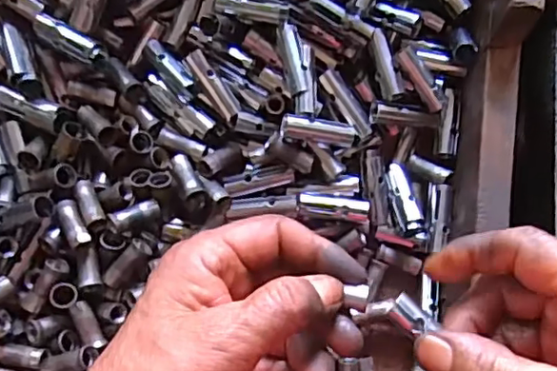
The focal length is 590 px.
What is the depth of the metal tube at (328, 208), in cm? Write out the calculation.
Endpoints: (296, 202), (369, 212)
True span ≈ 3.9 cm
Apparent span = sqrt((369 - 296)^2 + (212 - 202)^2) = 74 px
Depth = focal length * true span / apparent span = 590 * 3.9 / 74 = 31.1 cm
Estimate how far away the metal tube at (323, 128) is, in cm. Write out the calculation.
Endpoints: (280, 124), (358, 138)
True span ≈ 4.1 cm
Apparent span = sqrt((358 - 280)^2 + (138 - 124)^2) = 79 px
Depth = focal length * true span / apparent span = 590 * 4.1 / 79 = 30.6 cm
